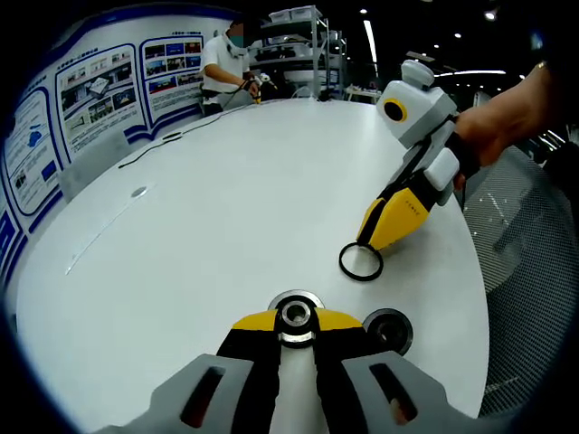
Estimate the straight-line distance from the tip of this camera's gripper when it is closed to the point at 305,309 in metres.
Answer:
0.008

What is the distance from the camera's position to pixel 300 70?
2349mm

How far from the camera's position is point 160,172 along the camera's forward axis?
14.89 inches

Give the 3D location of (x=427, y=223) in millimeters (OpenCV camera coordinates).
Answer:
(177, 3, 208)

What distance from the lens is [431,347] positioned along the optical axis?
3.93 inches

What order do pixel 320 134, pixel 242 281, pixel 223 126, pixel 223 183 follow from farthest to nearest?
pixel 223 126 → pixel 320 134 → pixel 223 183 → pixel 242 281

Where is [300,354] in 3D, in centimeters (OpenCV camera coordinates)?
(0.6, 9.6, 11.4)

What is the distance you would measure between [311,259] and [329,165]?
8.36 inches

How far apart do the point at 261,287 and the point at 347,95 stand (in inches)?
168.98

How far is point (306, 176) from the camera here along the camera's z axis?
0.302 m

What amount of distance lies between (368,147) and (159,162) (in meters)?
0.569

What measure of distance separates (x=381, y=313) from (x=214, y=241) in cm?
17.9

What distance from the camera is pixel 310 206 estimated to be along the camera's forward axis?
242mm

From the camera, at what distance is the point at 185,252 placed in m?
0.191

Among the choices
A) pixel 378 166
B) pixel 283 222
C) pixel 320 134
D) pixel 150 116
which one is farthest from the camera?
pixel 150 116

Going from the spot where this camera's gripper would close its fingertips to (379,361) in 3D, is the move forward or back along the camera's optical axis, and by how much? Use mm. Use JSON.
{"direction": "back", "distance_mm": 65}

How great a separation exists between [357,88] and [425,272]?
453.3 cm

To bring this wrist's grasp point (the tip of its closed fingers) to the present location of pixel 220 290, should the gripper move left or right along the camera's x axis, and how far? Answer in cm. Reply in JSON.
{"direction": "left", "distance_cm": 6.9}

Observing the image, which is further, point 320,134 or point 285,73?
point 285,73

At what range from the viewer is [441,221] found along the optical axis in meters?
0.210

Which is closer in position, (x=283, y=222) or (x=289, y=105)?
(x=283, y=222)

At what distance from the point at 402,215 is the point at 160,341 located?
0.736 ft

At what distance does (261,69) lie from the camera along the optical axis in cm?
213.3

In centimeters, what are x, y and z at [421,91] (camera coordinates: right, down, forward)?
(11.9, -12.1, 11.7)

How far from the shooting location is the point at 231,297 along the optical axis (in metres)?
0.151

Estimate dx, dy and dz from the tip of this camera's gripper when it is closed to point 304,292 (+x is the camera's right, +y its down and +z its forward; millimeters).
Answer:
(5, -6, 20)

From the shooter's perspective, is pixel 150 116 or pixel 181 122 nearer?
pixel 150 116
